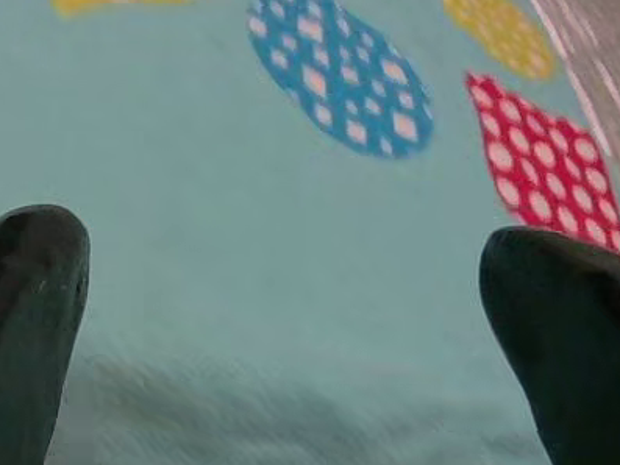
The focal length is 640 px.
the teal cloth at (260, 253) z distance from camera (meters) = 0.247
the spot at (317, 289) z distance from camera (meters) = 0.255
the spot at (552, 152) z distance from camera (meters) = 0.469
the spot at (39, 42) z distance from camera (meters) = 0.239
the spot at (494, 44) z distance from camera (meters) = 0.520
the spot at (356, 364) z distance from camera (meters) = 0.240
